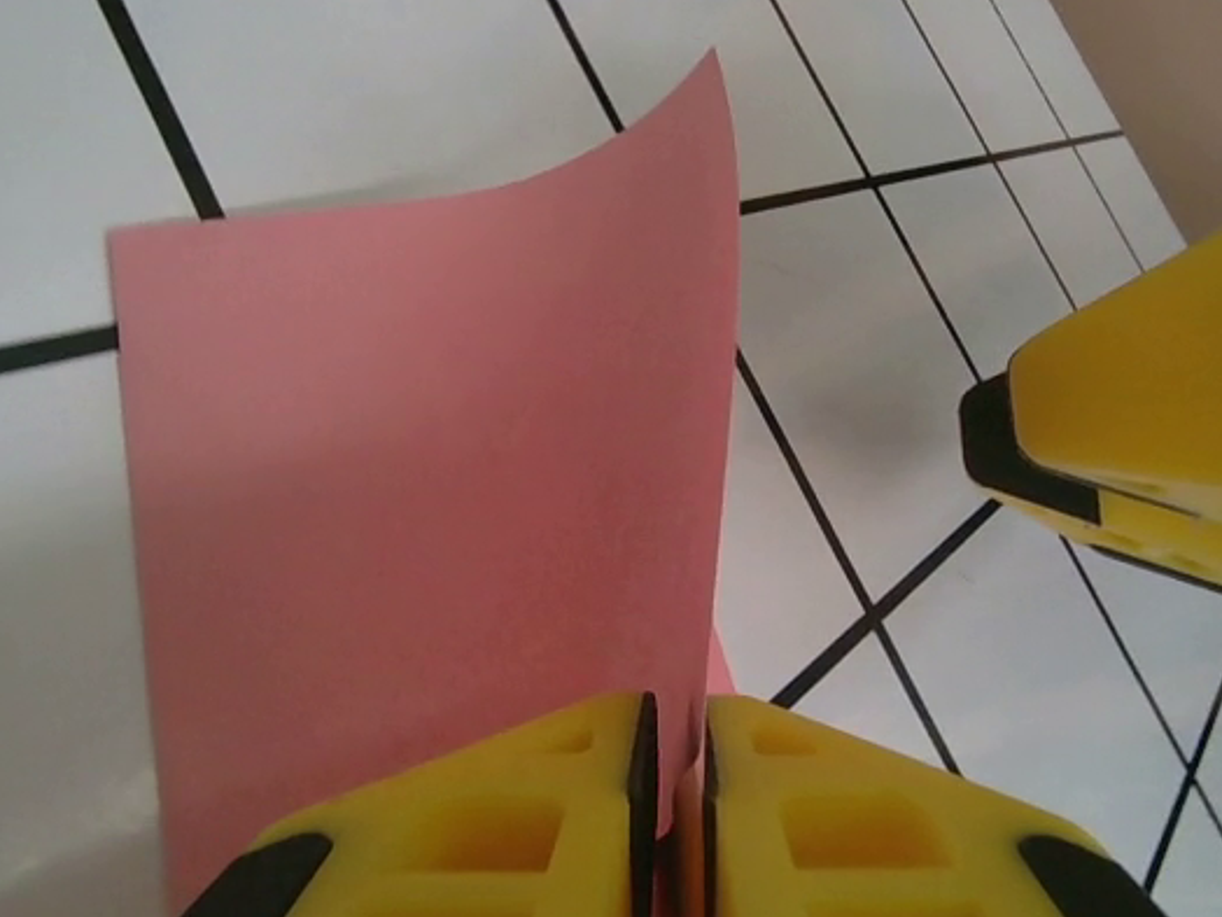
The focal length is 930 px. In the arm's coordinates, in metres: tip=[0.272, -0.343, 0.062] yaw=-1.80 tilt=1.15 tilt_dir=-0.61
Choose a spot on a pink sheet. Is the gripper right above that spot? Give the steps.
Pink sheet: at (430, 428)
Spot straight below the gripper: (434, 796)
Gap right in the picture ≈ -0.010 m
Gap up in the picture ≈ 0.054 m
Picture right, in the arm's axes = (cos(yaw), sin(yaw)) = (cos(-1.80), sin(-1.80)) = (-0.227, -0.974)
Picture up, in the arm's axes = (-sin(yaw), cos(yaw)) = (0.974, -0.227)
Move = gap right × picture right + gap up × picture up = -0.010 × (-0.227, -0.974) + 0.054 × (0.974, -0.227) = (0.055, -0.003) m
Goal = tip + move = (0.272, -0.343) + (0.055, -0.003) = (0.327, -0.346) m
Length of the move = √(0.055² + (-0.003)²) = 0.055 m
Lined up (within 0.02 m)? 0.055 ≥ 0.02, so no
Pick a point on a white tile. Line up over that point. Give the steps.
White tile: at (871, 57)
Spot straight below the gripper: (434, 796)
Gap right in the picture ≈ 0.125 m
Gap up in the picture ≈ 0.250 m
Picture right, in the arm's axes = (cos(yaw), sin(yaw)) = (cos(-1.80), sin(-1.80)) = (-0.227, -0.974)
Picture up, in the arm's axes = (-sin(yaw), cos(yaw)) = (0.974, -0.227)
Move = gap right × picture right + gap up × picture up = 0.125 × (-0.227, -0.974) + 0.250 × (0.974, -0.227) = (0.215, -0.178) m
Goal = tip + move = (0.272, -0.343) + (0.215, -0.178) = (0.487, -0.521) m
Length of the move = √(0.215² + (-0.178)²) = 0.279 m
Already lined up (within 0.02 m)? 0.279 ≥ 0.02, so no
